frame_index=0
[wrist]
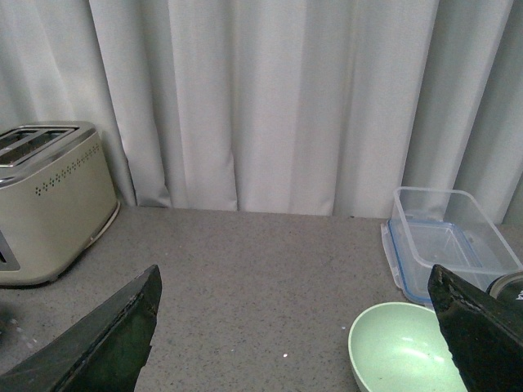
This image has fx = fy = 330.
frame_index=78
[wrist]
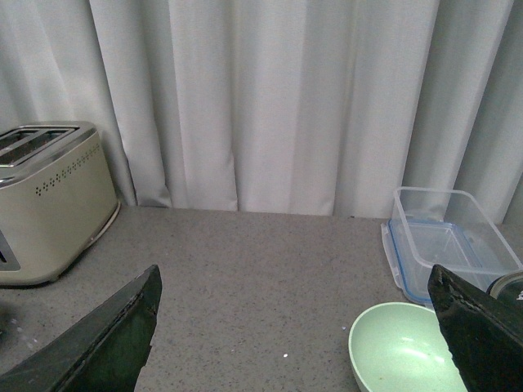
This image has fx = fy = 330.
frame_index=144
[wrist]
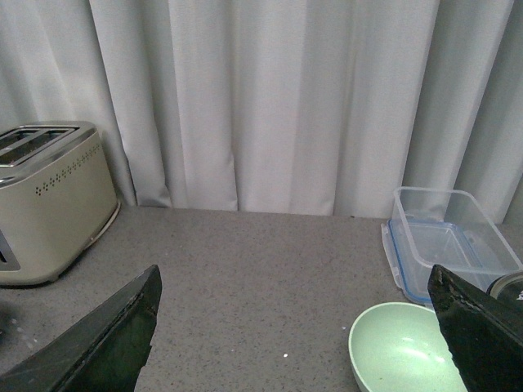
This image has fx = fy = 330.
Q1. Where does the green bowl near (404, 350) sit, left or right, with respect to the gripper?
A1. Right

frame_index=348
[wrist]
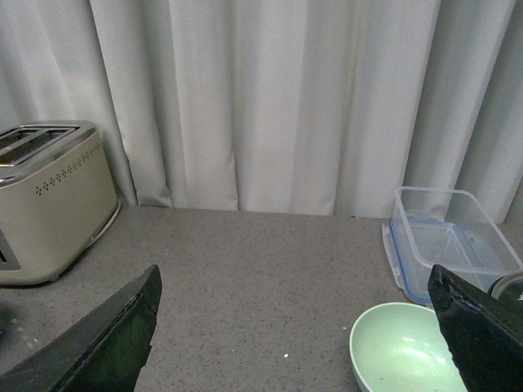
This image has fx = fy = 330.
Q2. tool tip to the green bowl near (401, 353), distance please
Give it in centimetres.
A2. About 35.3 cm

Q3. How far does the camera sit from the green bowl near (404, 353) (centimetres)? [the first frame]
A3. About 37.7 cm

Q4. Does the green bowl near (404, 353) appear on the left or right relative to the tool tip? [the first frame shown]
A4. Right

